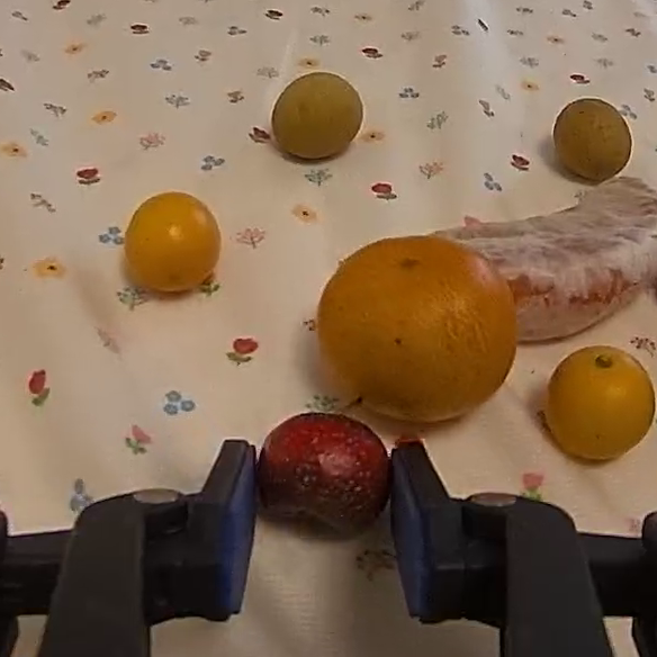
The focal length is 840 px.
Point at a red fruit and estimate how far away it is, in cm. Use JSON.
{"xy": [321, 468], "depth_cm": 14.2}
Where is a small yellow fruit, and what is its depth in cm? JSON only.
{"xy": [602, 397], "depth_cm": 17.3}
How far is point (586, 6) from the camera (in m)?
0.375
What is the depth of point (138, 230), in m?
0.200
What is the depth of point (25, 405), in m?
0.175
